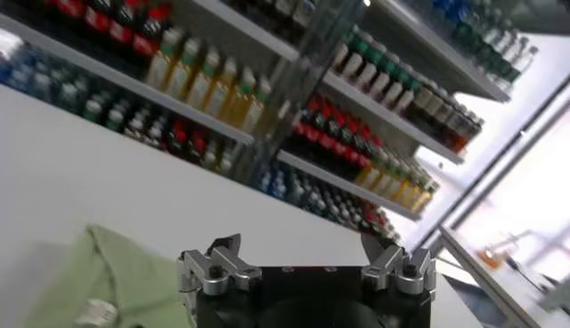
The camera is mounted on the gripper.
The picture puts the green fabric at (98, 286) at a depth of 12 inches.
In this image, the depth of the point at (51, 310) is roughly 10 inches.
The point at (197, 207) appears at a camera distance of 19 inches.
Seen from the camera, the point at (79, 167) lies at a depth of 17 inches.
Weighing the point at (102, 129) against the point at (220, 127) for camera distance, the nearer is the point at (102, 129).
